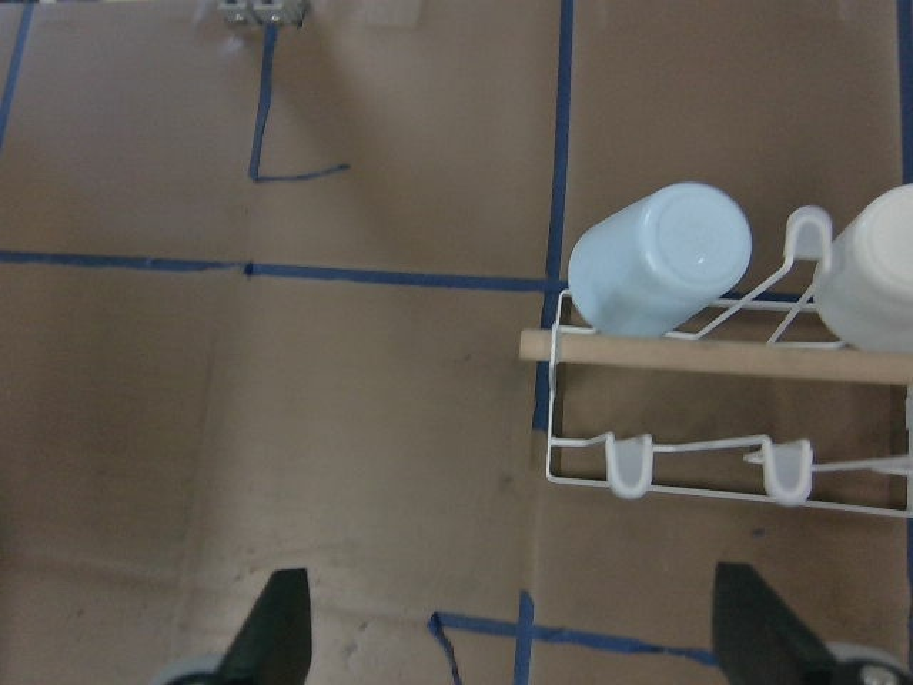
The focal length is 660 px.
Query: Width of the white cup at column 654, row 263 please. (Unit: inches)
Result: Approximately 2.4 inches
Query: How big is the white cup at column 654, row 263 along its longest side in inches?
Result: Approximately 3.9 inches
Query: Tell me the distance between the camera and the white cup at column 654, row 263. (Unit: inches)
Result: Approximately 12.0 inches
